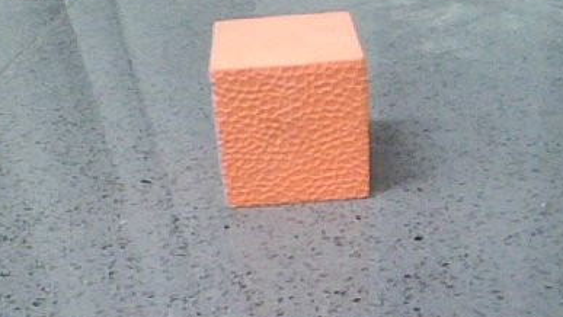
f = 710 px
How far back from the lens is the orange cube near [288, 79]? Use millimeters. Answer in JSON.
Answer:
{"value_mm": 267}
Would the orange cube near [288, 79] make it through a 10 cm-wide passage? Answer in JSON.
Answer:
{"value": true}
